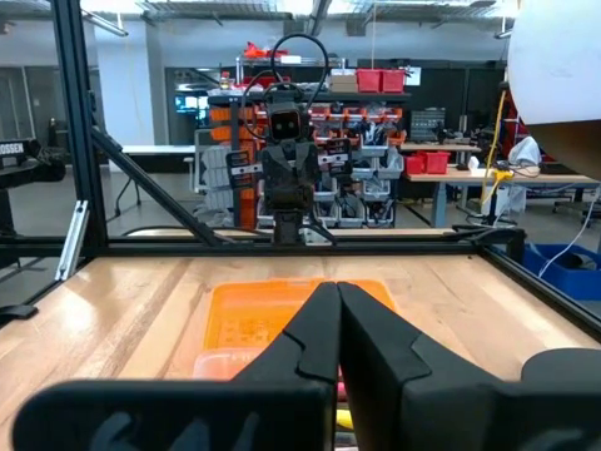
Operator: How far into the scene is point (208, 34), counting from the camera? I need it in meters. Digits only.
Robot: 4.764
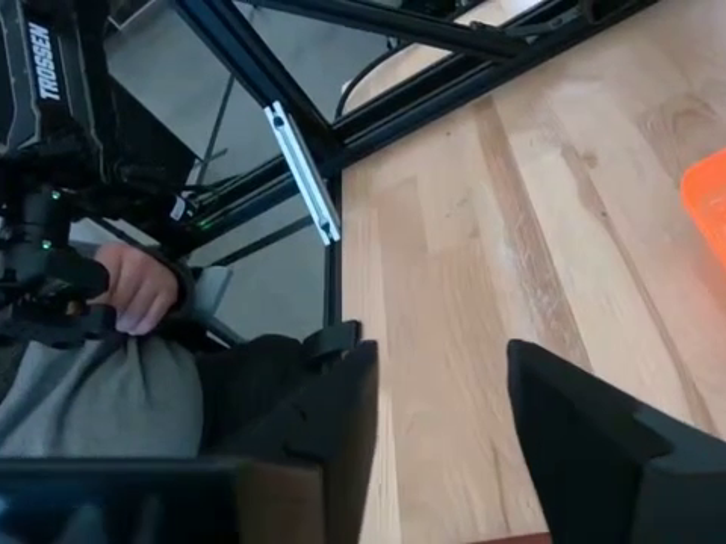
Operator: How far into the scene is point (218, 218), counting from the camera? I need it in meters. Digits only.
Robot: 0.649
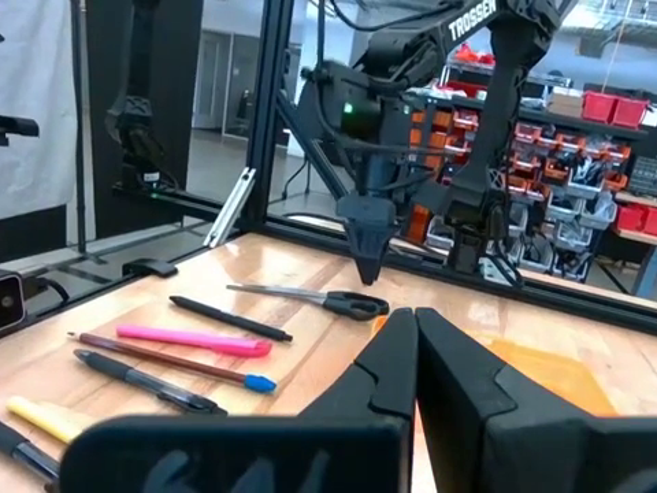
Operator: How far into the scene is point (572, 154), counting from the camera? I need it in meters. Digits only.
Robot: 1.984
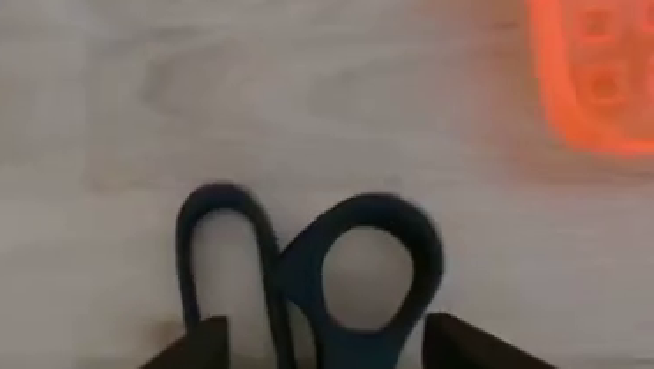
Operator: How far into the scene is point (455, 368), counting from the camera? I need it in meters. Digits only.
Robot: 0.091
